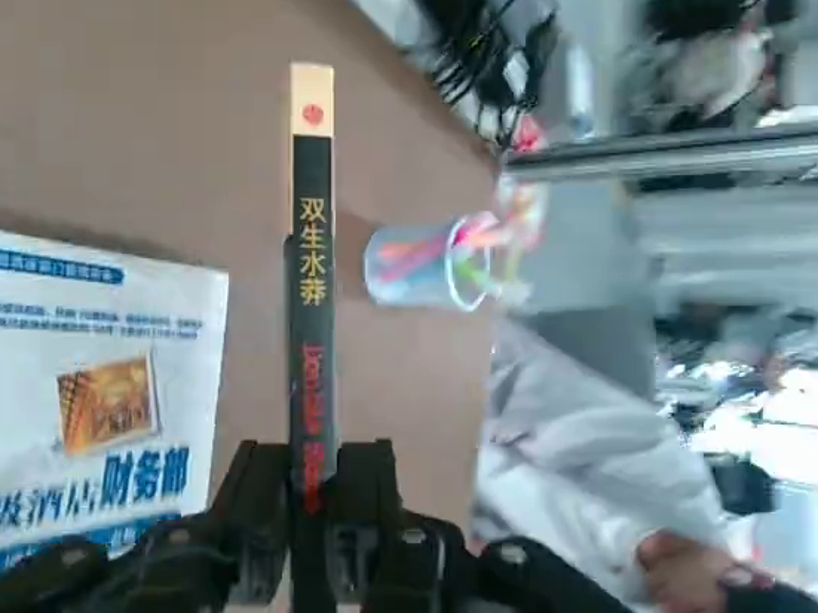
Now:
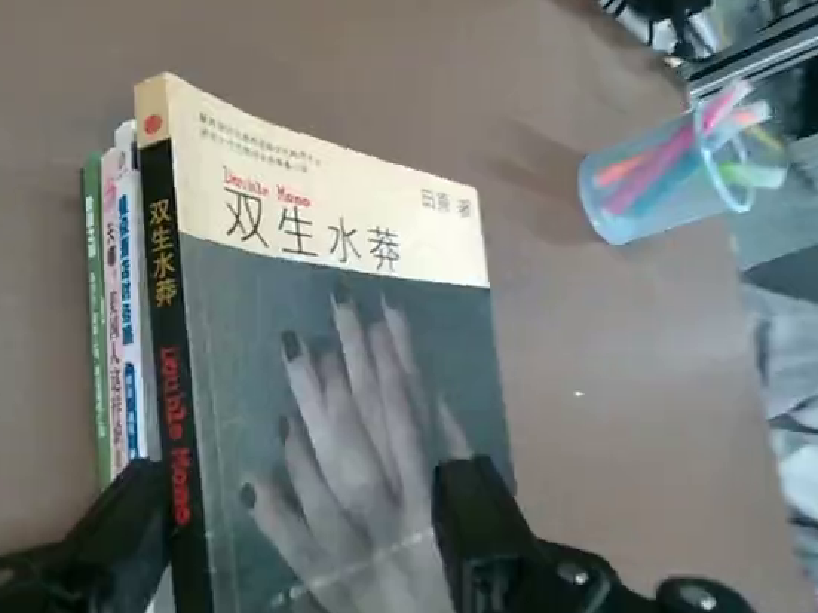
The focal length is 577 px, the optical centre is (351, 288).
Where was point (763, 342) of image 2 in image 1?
[511, 384]
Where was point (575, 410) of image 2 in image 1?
hidden
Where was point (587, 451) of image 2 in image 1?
hidden
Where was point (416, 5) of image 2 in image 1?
[254, 85]
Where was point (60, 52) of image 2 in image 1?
out of view
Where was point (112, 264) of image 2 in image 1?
out of view
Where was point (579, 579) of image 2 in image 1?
on the gripper
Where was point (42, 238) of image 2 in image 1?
out of view
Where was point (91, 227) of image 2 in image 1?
out of view
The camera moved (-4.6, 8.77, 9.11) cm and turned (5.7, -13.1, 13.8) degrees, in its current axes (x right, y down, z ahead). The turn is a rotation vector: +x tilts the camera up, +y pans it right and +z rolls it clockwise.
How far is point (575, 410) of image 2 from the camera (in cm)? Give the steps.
Same point in image 1: hidden, so can't triangulate
Depth by eye ≈ 39.5 cm
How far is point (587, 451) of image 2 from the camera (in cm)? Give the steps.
Same point in image 1: hidden, so can't triangulate
Depth by eye ≈ 39.3 cm
